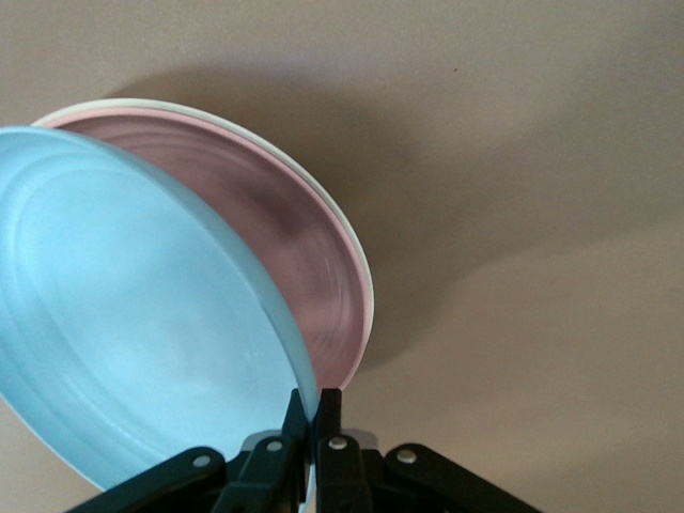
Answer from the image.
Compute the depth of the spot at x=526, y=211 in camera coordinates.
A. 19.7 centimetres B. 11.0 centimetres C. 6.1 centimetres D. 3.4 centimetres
A. 19.7 centimetres
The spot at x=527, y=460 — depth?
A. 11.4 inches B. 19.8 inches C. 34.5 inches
A. 11.4 inches
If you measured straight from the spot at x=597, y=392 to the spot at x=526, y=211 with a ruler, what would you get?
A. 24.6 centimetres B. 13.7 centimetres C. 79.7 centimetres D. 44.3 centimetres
B. 13.7 centimetres
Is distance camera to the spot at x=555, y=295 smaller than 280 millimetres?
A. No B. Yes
B. Yes
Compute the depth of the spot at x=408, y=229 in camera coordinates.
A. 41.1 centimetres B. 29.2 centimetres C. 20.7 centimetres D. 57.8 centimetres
C. 20.7 centimetres
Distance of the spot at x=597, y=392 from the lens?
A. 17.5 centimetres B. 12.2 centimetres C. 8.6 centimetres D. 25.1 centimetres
D. 25.1 centimetres
